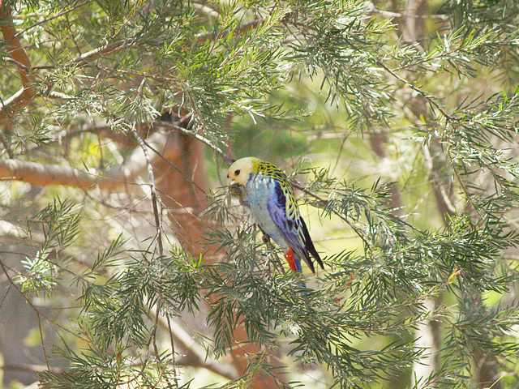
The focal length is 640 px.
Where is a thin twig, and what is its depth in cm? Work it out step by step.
Location: (154, 189)
Endpoints: (133, 126), (162, 255)
Size in the image = √((162 - 133)² + (255 - 126)²) = 132 px
Actual size ≈ 18.1 cm
Depth = focal length · actual size / size in the image = 640 · 18.1 / 132 = 87.8 cm
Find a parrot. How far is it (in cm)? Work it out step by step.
Location: (275, 209)
Endpoints: (242, 158), (315, 272)
Size in the image = √((315 - 242)² + (272 - 158)²) = 135 px
Actual size ≈ 21.8 cm
Depth = focal length · actual size / size in the image = 640 · 21.8 / 135 = 103.3 cm
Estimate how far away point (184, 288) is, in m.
0.785
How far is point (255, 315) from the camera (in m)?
0.771
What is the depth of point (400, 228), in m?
0.880
